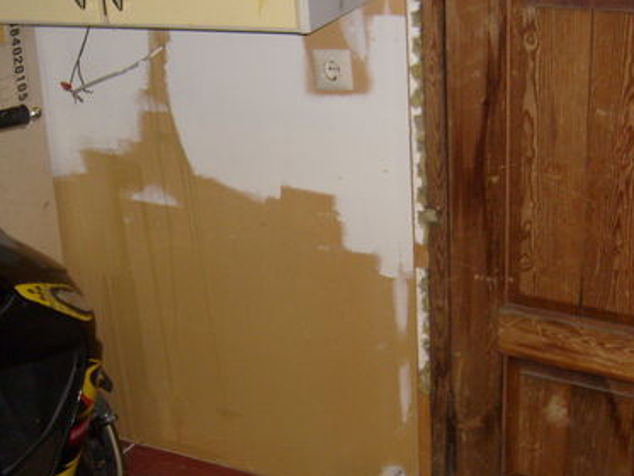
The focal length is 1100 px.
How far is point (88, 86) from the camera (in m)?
2.389
